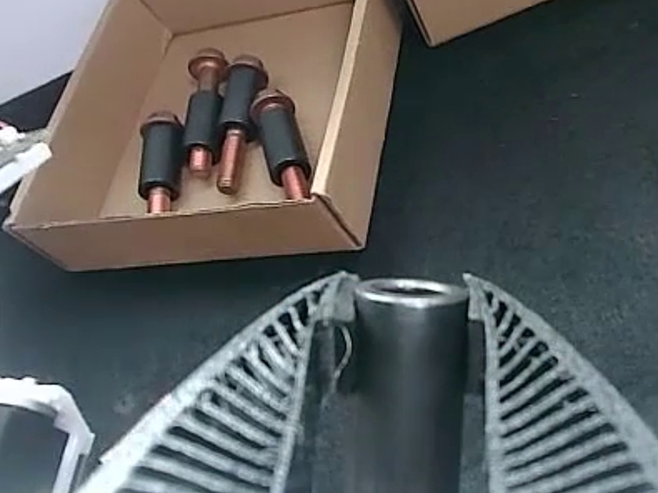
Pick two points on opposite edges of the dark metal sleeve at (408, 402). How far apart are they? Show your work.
Physical span ≈ 1.9 cm
Edge pixels: (351, 398), (463, 407)
Span in the image = √((463 - 351)² + (407 - 398)²) = 112 px
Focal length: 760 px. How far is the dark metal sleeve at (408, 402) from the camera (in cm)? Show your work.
Depth = focal length · physical span / span in the image = 760 · 1.9 / 112 = 12.9 cm
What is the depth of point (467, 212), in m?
0.309
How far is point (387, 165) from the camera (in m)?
0.339
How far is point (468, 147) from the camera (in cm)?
32.8
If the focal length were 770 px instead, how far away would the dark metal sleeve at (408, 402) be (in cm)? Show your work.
Depth = focal length · physical span / span in the image = 770 · 1.9 / 112 = 13.1 cm
